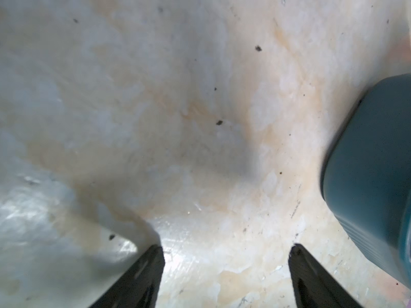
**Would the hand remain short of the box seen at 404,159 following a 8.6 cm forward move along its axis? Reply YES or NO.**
NO

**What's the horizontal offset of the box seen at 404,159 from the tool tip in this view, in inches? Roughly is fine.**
right 5 in

